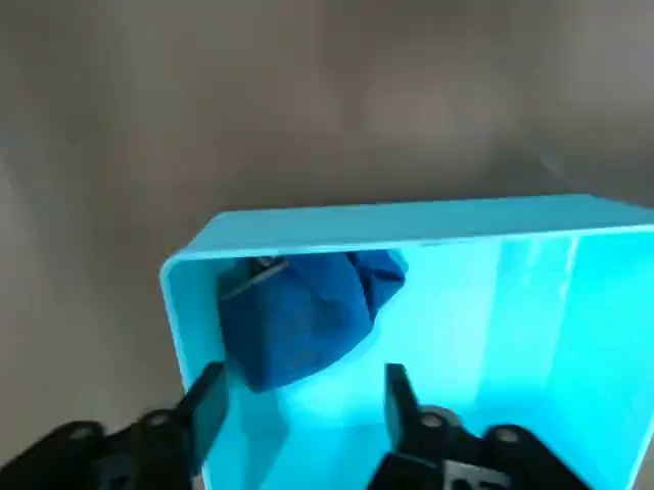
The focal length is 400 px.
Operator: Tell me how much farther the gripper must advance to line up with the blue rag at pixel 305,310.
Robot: About 147 mm.
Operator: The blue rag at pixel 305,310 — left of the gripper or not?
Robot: Yes.
